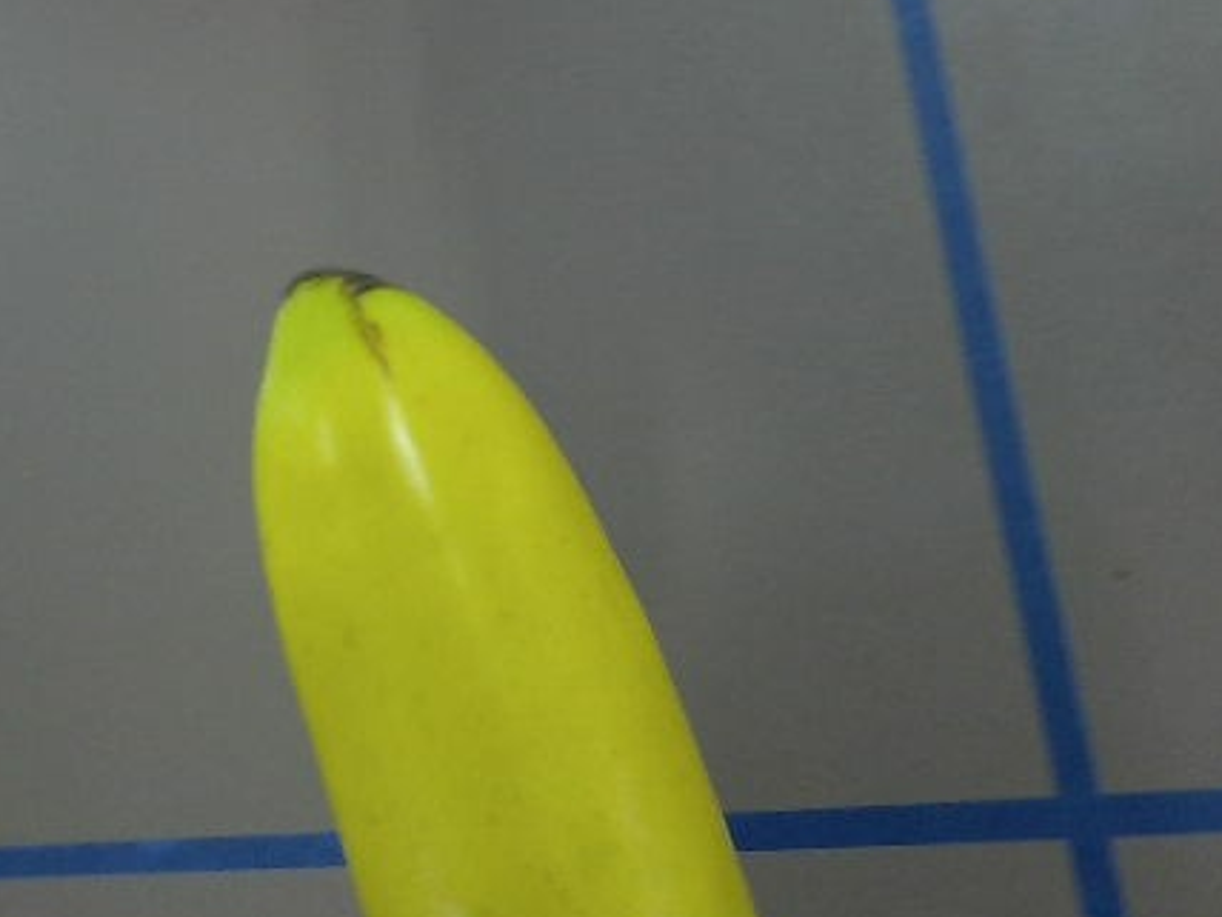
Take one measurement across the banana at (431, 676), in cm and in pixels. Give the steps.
Physical size: about 3.9 cm
Opposite edges: (306, 720), (638, 605)
Size in pixels = sqrt((638 - 306)^2 + (720 - 605)^2) = 351 px
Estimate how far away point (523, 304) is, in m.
0.395
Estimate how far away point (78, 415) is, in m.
0.445
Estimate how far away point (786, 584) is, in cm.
35.8
